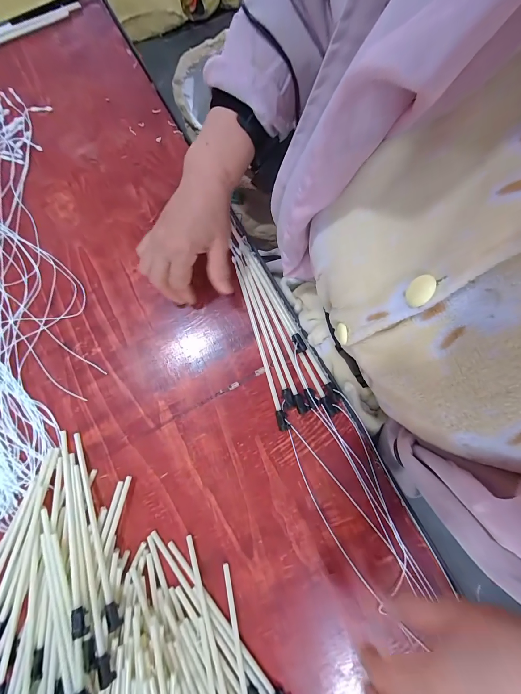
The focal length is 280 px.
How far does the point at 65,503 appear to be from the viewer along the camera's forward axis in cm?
32.6

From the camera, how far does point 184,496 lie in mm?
330

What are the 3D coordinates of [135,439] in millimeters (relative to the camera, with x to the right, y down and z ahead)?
(-151, 112, 343)

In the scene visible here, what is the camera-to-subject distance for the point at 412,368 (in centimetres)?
20.6

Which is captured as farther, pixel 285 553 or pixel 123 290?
pixel 123 290

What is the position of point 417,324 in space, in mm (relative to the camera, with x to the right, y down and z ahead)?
(110, -16, 199)

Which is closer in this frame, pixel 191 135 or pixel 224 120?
pixel 224 120

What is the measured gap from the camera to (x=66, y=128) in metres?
0.425

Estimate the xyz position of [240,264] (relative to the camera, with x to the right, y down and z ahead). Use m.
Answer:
(-0.027, -0.110, 0.378)

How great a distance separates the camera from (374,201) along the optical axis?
0.205 m

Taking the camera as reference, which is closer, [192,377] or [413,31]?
[413,31]

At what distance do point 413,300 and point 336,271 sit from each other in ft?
0.223

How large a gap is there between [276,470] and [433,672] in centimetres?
18.8

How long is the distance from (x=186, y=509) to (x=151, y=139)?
506 mm

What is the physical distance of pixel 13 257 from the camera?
38.5 centimetres

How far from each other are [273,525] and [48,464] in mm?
270

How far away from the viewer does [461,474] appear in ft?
0.656

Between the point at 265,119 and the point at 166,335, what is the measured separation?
0.857ft

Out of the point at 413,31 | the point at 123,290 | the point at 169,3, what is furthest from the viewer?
the point at 169,3

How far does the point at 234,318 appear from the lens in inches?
14.45

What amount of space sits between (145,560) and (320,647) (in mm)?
209

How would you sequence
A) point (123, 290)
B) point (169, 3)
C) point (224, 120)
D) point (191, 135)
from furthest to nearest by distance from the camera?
point (169, 3), point (191, 135), point (123, 290), point (224, 120)

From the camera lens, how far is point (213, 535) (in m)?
0.321
